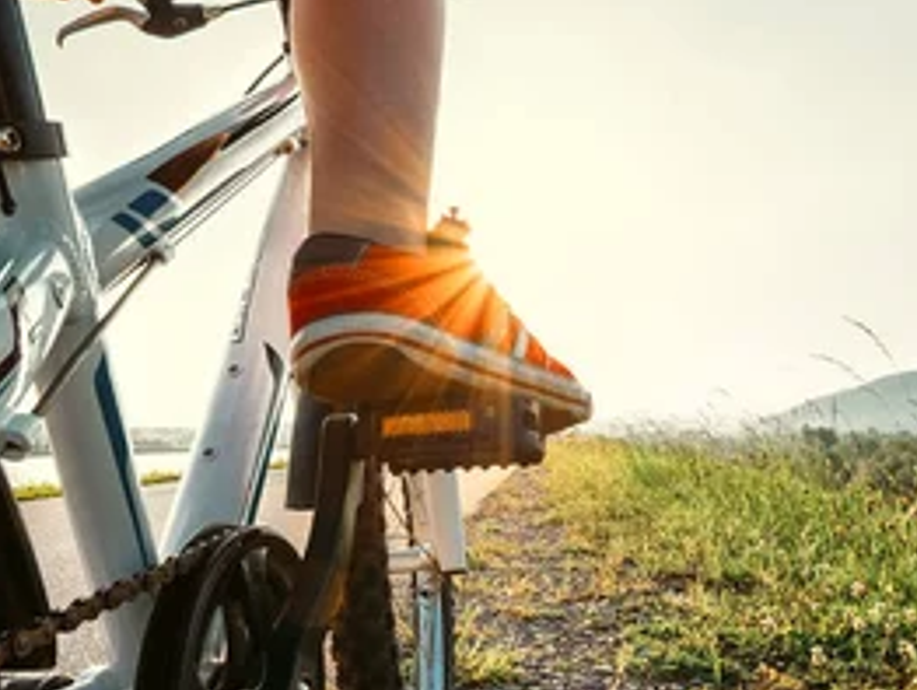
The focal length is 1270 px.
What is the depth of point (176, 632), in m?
0.575
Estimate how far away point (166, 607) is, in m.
0.586
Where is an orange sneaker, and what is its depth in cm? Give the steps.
Position in the image: (418, 330)
Edge pixels: (292, 288), (589, 394)
Size in the image = √((589 − 292)² + (394 − 288)²) = 315 px
True size ≈ 17.2 cm
Depth = focal length × true size / size in the image = 1270 × 17.2 / 315 = 69.3 cm
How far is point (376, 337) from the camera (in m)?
0.669
